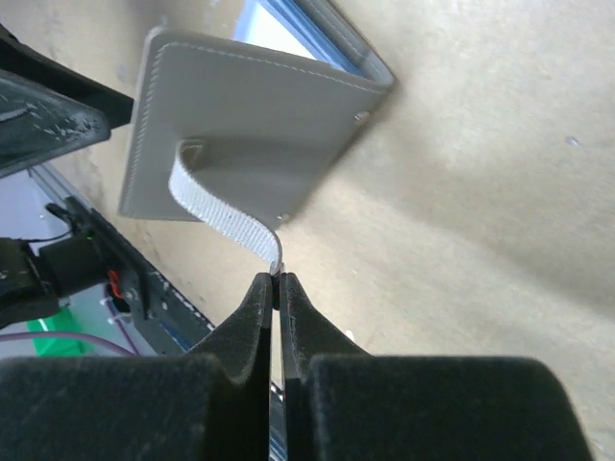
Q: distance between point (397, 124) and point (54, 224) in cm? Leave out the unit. 61.0
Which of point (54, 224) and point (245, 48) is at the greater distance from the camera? point (54, 224)
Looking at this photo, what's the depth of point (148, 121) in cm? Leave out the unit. 13.4
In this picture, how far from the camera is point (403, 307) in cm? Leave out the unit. 18.9
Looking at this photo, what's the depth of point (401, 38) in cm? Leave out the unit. 14.7
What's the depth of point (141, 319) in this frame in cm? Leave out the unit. 45.5
